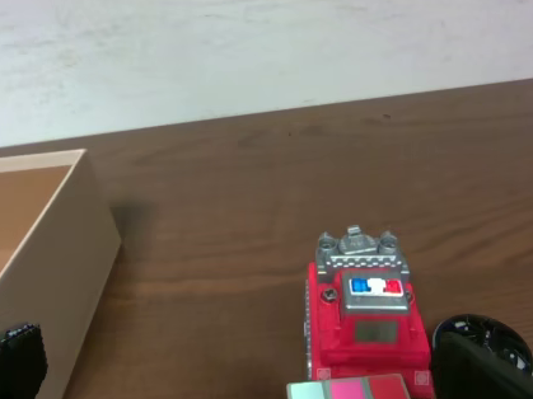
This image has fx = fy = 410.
Input: my fingertips and the red toy: how far apart?
Output: 0.146 metres
